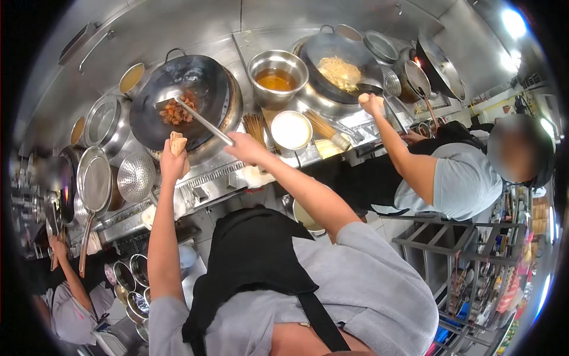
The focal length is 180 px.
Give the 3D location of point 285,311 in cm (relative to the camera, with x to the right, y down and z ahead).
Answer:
(-0.4, 15.5, 17.9)

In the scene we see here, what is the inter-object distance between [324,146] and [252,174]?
355 millimetres

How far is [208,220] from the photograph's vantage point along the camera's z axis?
4.715 ft

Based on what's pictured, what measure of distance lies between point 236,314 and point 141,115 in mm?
830

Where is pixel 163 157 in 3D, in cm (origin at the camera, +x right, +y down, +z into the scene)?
(-36.7, -7.3, 43.8)

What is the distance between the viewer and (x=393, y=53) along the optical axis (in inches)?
37.69

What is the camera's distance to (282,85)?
2.531 ft

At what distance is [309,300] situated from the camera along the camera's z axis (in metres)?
0.184

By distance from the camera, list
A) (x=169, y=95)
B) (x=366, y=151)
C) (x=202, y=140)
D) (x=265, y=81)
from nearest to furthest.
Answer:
(x=169, y=95)
(x=202, y=140)
(x=265, y=81)
(x=366, y=151)

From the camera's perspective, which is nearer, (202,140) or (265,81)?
(202,140)

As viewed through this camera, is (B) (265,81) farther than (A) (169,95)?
Yes

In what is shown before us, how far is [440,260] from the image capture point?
1416mm

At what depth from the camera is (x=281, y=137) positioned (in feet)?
2.482

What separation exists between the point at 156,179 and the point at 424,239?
7.936 feet

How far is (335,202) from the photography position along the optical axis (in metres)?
0.419

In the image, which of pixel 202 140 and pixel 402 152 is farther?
pixel 202 140

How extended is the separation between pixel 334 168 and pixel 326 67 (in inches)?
42.45

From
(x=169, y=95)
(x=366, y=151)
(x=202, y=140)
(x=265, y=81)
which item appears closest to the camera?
(x=169, y=95)

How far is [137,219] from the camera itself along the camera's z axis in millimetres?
634

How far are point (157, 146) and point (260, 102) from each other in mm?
488

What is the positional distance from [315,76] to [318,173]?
95.1 cm

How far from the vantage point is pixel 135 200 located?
0.635 meters

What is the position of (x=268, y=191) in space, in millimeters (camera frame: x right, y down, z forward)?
(-174, 78, 1553)
